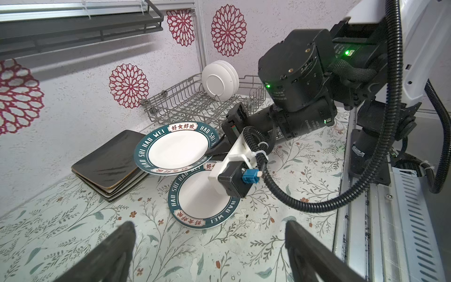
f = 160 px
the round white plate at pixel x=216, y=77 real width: 16.8 centimeters
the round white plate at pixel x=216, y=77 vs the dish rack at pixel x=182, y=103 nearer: the round white plate
